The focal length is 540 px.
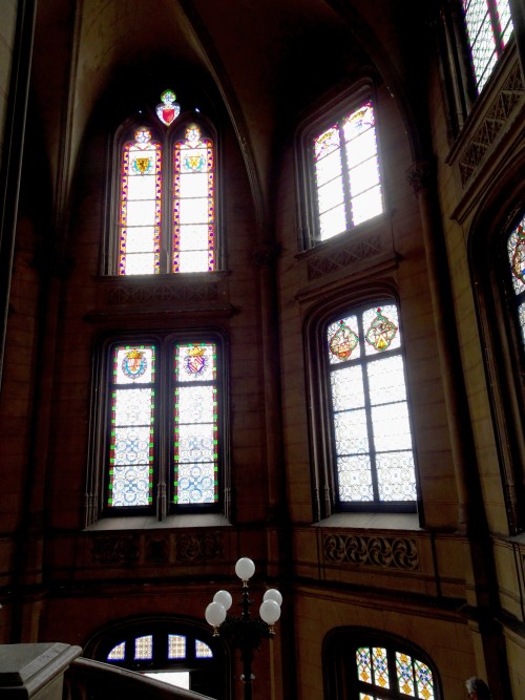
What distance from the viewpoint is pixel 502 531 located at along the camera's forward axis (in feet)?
18.0

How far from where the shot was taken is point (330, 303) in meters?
8.34

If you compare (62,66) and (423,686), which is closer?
(423,686)

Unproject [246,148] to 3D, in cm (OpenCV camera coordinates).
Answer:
(-28, -353, 948)

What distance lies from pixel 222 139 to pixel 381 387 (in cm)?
584

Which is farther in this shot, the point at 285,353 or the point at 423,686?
the point at 285,353

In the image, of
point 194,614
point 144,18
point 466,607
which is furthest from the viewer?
point 144,18

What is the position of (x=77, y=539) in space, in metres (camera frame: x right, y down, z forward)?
(-2.80, 2.87, 8.20)

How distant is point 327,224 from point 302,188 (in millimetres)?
853

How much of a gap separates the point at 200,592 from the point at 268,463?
210 centimetres

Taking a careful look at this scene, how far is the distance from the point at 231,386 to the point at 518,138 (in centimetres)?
547

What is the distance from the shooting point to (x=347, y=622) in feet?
22.8

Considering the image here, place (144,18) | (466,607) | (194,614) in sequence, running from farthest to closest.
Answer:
(144,18), (194,614), (466,607)

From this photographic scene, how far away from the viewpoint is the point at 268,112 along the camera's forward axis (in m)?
9.68

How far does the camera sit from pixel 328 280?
8.27 metres

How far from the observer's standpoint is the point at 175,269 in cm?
980

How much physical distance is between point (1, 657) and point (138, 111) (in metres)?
10.6

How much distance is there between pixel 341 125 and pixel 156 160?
363 centimetres

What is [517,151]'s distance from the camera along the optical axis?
5.04 meters

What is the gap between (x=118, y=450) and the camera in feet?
29.3

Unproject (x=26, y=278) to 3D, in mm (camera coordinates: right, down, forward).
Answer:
(-3946, -1195, 9078)

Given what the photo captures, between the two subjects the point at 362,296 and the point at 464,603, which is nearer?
the point at 464,603

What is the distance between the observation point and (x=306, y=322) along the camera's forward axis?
8570mm
